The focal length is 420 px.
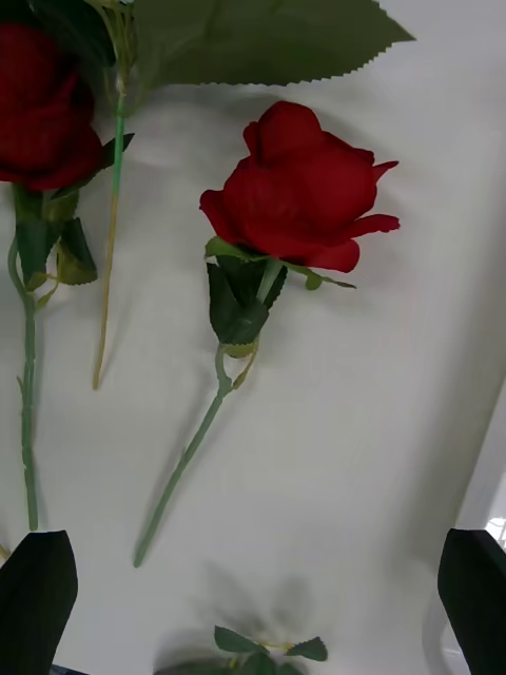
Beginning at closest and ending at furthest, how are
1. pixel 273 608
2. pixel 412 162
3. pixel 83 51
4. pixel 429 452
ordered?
pixel 83 51
pixel 412 162
pixel 429 452
pixel 273 608

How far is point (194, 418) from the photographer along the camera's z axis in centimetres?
26.7

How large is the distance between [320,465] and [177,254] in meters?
0.16

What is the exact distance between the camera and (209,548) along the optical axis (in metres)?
0.29

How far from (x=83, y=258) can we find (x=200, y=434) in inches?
5.06

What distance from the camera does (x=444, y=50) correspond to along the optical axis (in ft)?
0.66

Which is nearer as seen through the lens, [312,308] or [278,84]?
[278,84]

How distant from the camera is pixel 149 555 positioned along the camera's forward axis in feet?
0.98

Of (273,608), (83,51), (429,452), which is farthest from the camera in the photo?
(273,608)

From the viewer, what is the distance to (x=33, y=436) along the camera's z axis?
0.28 metres

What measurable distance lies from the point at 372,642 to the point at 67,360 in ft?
0.96

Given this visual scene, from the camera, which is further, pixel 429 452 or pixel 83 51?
pixel 429 452

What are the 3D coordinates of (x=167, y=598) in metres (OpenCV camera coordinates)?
(-0.060, 0.194, 0.307)

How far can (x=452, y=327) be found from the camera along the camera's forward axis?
235mm

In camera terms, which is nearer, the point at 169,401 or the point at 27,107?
the point at 27,107

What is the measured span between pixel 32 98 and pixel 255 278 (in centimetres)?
13.3

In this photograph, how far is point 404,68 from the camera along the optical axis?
0.676ft

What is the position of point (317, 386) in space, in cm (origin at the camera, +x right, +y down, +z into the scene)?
(4.3, 2.9, 25.2)

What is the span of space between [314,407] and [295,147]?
149 millimetres

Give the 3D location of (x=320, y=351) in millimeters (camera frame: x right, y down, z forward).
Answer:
(44, 8, 247)

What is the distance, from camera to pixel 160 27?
0.539 ft

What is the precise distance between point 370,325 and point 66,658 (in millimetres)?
359

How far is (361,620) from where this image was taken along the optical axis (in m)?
0.29
